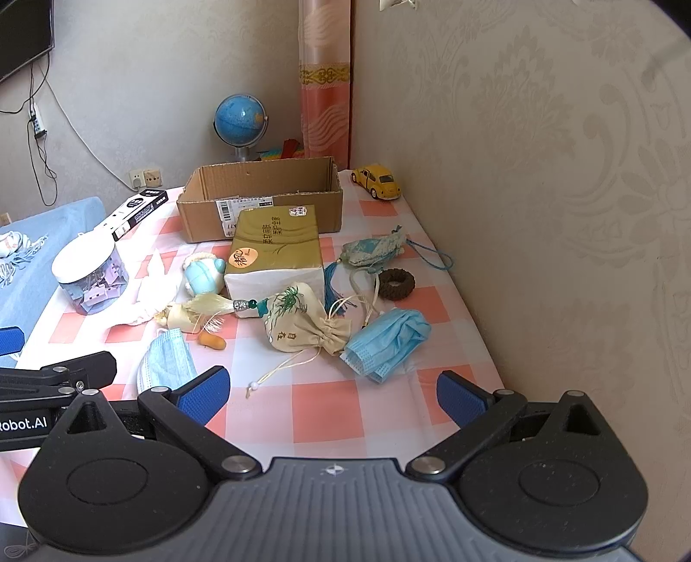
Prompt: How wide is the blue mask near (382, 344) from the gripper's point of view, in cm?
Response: 4.5 centimeters

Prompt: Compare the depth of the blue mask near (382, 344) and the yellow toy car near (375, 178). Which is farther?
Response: the yellow toy car

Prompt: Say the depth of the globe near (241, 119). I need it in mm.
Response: 1030 millimeters

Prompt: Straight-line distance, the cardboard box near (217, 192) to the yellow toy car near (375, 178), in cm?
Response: 27.3 centimeters

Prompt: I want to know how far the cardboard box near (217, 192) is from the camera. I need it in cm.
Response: 51.1 centimeters

